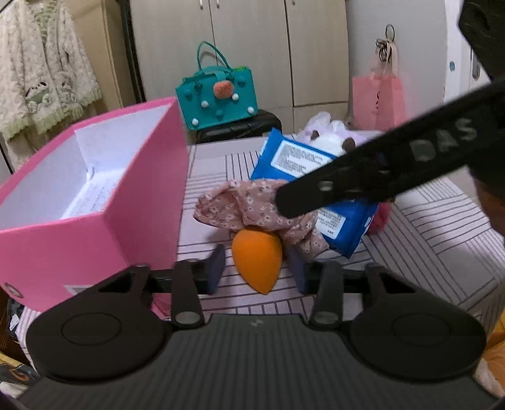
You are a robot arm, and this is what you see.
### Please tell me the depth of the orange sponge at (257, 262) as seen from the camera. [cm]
16.7

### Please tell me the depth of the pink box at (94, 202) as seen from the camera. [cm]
29.7

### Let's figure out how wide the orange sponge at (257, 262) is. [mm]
37

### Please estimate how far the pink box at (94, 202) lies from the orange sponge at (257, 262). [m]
0.279

